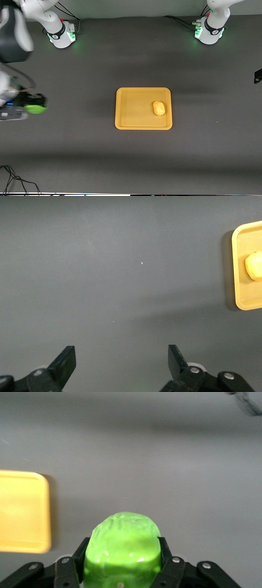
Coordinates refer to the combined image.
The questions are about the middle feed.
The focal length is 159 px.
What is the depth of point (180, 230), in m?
0.484
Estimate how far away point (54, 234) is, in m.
0.489
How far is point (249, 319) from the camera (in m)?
0.547
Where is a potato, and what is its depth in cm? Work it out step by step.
Position in the image: (254, 266)
Edges: (253, 253), (253, 279)
Span in pixels = 279 - 253 = 26 px
Real span: about 8.0 cm
Depth = focal length * real span / span in pixels = 159 * 8.0 / 26 = 48.9 cm
